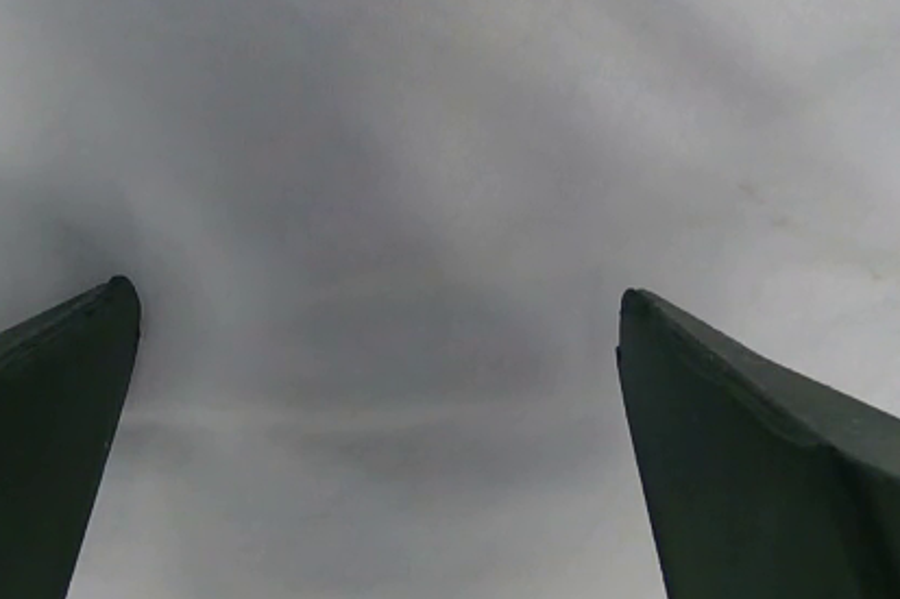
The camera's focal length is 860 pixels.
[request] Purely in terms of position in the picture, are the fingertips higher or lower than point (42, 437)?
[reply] higher
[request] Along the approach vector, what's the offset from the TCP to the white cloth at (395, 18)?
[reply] 3.7cm
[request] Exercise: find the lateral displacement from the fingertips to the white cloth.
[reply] 0.4cm right
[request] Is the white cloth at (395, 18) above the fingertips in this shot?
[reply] yes
